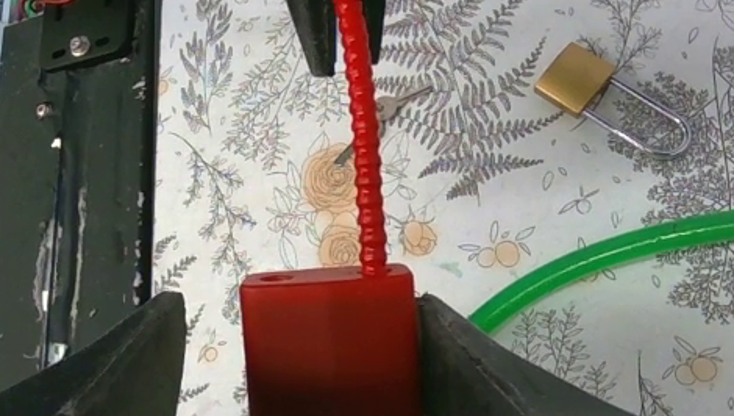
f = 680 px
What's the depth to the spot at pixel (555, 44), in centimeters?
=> 36.0
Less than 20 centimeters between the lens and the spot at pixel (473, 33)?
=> nope
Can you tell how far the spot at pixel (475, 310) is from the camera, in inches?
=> 12.9
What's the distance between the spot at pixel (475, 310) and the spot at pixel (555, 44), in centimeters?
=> 14.4
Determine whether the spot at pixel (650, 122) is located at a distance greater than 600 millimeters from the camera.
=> nope
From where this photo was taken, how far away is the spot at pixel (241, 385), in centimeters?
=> 34.5
